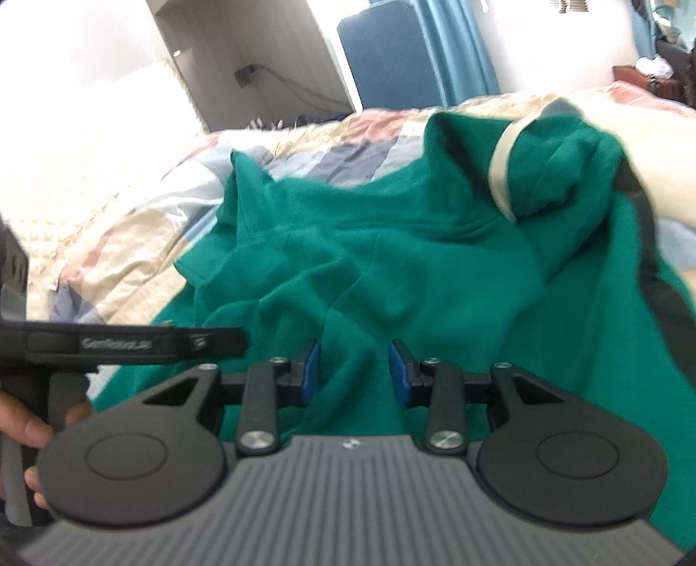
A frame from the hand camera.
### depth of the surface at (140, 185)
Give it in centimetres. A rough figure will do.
90

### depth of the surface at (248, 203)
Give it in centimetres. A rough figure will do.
39

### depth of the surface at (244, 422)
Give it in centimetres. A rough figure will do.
6

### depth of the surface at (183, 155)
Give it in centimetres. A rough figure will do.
84

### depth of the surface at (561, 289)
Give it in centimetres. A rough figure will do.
19

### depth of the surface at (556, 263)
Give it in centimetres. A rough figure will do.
20

